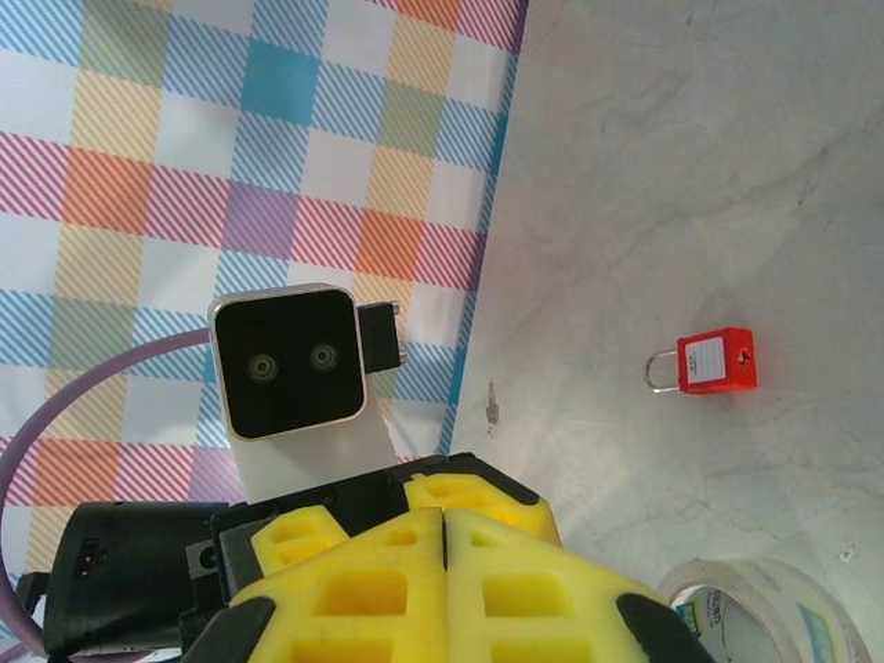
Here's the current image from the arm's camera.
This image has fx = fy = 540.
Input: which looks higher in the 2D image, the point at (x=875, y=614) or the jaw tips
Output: the jaw tips
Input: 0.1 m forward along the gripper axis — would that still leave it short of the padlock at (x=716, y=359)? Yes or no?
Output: yes
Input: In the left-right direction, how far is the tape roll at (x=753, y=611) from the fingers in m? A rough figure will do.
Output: right 0.16
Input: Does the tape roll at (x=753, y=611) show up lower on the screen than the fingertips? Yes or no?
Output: yes
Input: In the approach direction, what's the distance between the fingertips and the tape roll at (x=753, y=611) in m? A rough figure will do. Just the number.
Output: 0.12
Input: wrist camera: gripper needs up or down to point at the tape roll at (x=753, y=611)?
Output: down
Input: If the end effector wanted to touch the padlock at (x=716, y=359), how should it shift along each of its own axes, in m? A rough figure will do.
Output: right 0.18, down 0.10, forward 0.24
